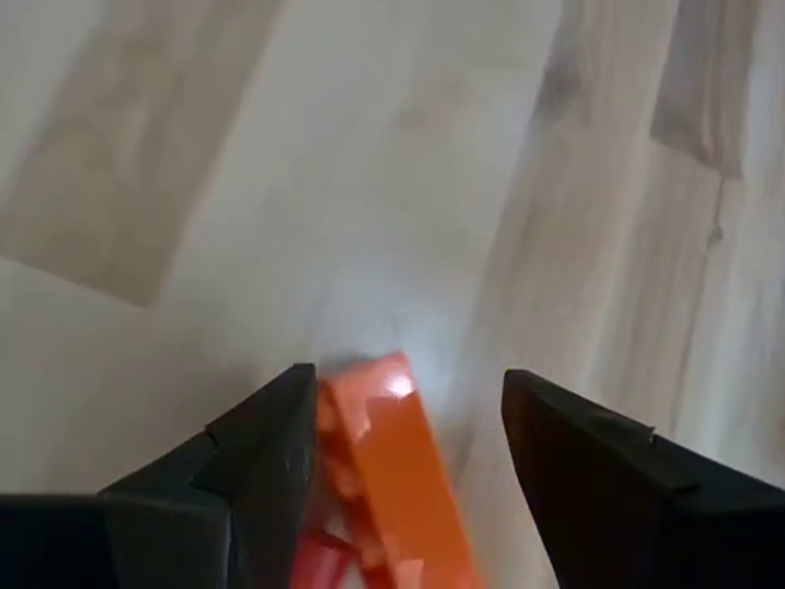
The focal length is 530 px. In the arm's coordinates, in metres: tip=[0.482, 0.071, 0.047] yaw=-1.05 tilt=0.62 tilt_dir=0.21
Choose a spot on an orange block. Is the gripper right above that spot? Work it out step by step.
Orange block: at (390, 476)
Where the gripper would land: (398, 390)
Error right in the image: about -0.002 m
Error up in the image: about -0.020 m
Image right, in the arm's axes = (cos(yaw), sin(yaw)) = (cos(-1.05), sin(-1.05)) = (0.498, -0.867)
Image up, in the arm's axes = (-sin(yaw), cos(yaw)) = (0.867, 0.498)
Move = error right * image right + error up * image up = -0.002 * (0.498, -0.867) + (-0.020) * (0.867, 0.498) = (-0.018, -0.008) m
Goal = tip + move = (0.482, 0.071) + (-0.018, -0.008) = (0.464, 0.063) m
Length of the move = sqrt((-0.018)^2 + (-0.008)^2) = 0.01970 m
Lined up (within 0.02 m)? 0.01970 < 0.02, so yes
